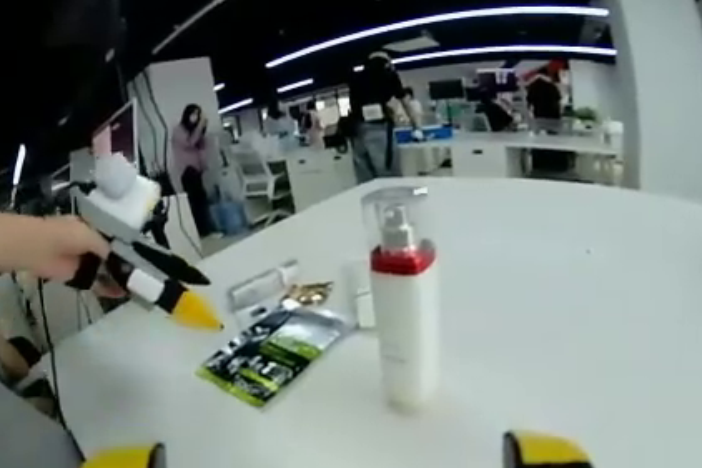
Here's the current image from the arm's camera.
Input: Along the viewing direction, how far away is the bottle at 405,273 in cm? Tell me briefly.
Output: Depth: 21.0 centimeters.
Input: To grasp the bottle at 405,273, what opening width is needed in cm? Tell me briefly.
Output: 4.3 centimeters or so.
